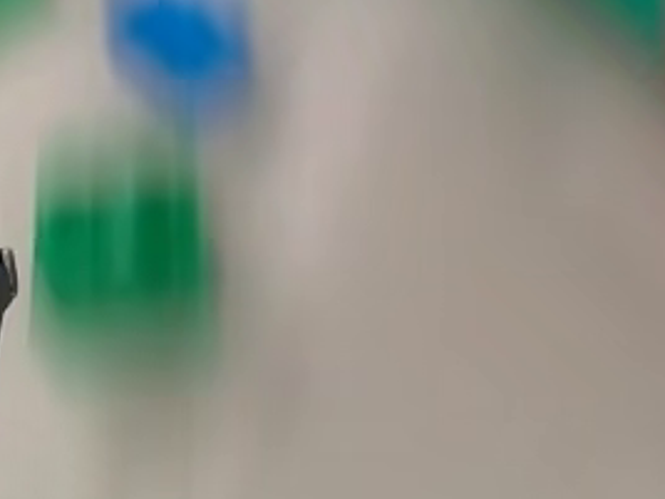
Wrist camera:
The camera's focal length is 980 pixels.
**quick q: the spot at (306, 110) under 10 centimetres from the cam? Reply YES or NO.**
NO.

